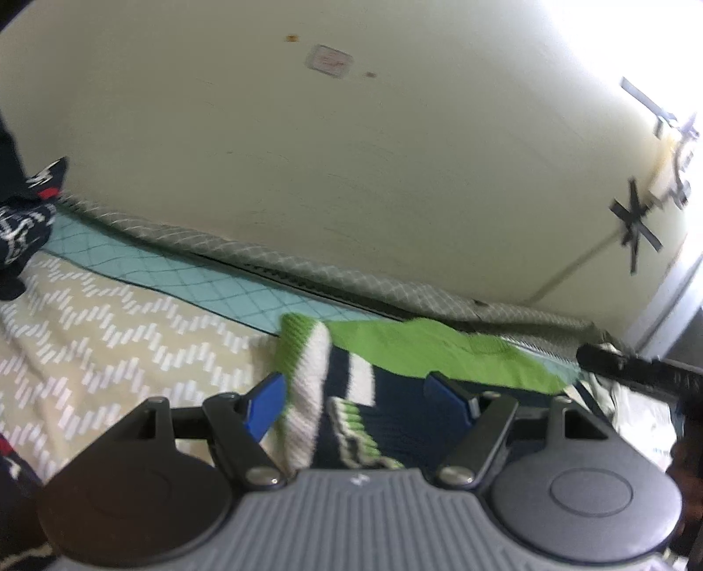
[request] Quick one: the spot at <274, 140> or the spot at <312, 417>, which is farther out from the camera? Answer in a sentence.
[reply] In this photo, of the spot at <312, 417> and the spot at <274, 140>, the more distant one is the spot at <274, 140>.
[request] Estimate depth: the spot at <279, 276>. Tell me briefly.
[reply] The spot at <279, 276> is at a depth of 29.8 centimetres.
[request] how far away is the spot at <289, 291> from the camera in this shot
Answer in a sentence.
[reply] The range from the camera to the spot at <289, 291> is 29.7 centimetres.
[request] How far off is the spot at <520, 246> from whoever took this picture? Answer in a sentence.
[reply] The estimated depth of the spot at <520, 246> from the camera is 36.0 centimetres.
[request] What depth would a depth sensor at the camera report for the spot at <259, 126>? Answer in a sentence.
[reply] The spot at <259, 126> appears at a camera distance of 25.0 centimetres.
